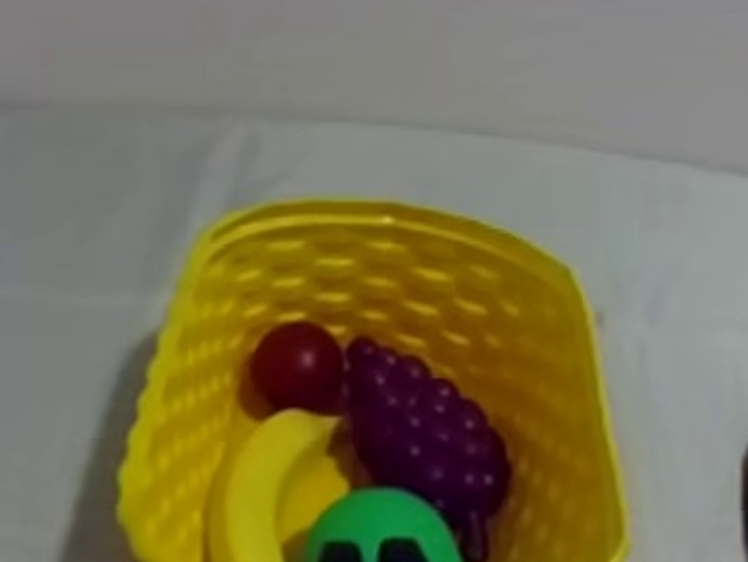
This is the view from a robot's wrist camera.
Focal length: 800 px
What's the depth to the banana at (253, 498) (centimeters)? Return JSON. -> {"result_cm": 36.8}
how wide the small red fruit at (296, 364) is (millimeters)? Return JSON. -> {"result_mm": 51}
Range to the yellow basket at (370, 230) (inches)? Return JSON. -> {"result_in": 16.2}
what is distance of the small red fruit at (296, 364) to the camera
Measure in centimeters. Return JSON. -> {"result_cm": 41.8}
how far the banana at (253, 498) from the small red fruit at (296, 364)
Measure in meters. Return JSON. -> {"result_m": 0.082}
